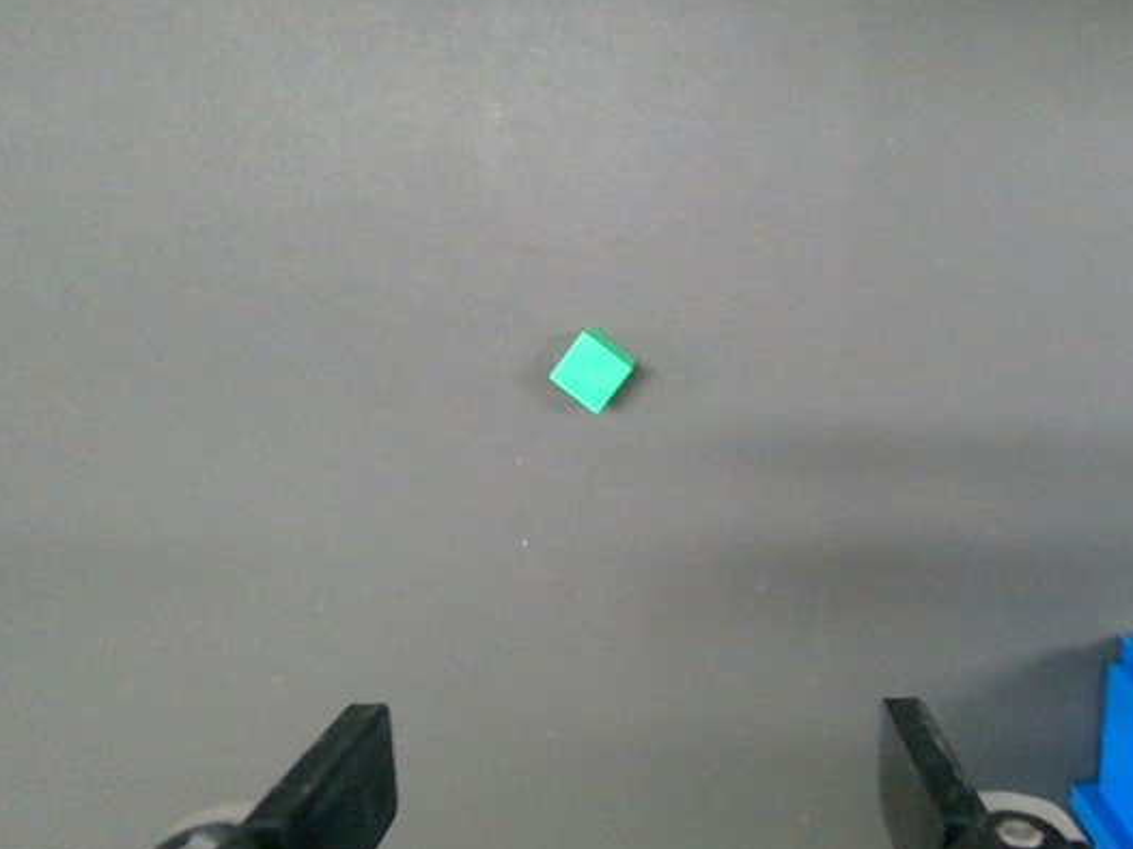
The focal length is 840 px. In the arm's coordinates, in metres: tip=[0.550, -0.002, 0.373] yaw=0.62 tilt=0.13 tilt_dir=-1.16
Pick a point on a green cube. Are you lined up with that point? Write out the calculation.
Green cube: at (591, 371)
Going straight down, the gripper lands at: (691, 414)
Offset right in the picture ≈ -0.058 m
Offset up in the picture ≈ 0.031 m
Picture right, in the arm's axes = (cos(yaw), sin(yaw)) = (cos(0.62), sin(0.62)) = (0.814, 0.581)
Picture up, in the arm's axes = (-sin(yaw), cos(yaw)) = (-0.581, 0.814)
Move = offset right × picture right + offset up × picture up = -0.058 × (0.814, 0.581) + 0.031 × (-0.581, 0.814) = (-0.065, -0.008) m
Goal = tip + move = (0.550, -0.002) + (-0.065, -0.008) = (0.485, -0.010) m
Distance to move = √((-0.065)² + (-0.008)²) = 0.065 m
Lined up (within 0.02 m)? 0.065 ≥ 0.02, so no
